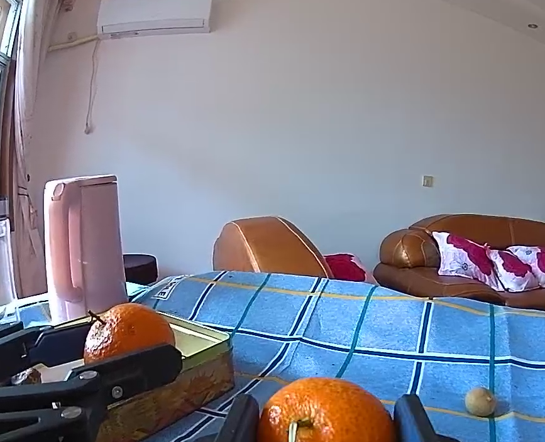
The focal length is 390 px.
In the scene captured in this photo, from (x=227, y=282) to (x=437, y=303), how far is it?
300mm

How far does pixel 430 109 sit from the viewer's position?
9.437 feet

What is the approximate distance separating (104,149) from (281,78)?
1318 millimetres

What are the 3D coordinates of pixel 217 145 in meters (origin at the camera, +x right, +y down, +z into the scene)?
(-0.379, -0.524, 2.621)

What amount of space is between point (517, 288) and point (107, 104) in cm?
303.6

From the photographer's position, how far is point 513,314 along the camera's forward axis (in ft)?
1.23

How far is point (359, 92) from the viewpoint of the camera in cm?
276.6

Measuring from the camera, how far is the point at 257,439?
100 millimetres

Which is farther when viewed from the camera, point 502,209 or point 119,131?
point 502,209

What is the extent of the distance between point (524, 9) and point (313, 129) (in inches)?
92.55

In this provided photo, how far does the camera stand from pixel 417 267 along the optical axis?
245.3cm

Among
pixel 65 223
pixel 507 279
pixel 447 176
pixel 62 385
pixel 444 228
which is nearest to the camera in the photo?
pixel 62 385

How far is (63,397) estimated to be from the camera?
4.38 inches

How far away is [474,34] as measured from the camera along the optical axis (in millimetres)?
2903

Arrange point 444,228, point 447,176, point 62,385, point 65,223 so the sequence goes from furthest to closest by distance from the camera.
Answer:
point 447,176, point 444,228, point 65,223, point 62,385

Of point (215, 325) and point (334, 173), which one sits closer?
point (215, 325)

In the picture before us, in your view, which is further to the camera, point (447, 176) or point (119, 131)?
point (447, 176)

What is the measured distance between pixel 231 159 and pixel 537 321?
7.943ft

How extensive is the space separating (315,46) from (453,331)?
2.73 metres

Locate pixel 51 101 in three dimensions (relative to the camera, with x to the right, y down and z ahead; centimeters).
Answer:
(-159.1, -93.8, 237.0)

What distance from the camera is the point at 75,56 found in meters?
2.37

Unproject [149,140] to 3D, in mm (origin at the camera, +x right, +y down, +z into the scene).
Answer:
(-841, -578, 2536)

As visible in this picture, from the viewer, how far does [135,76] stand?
8.138ft
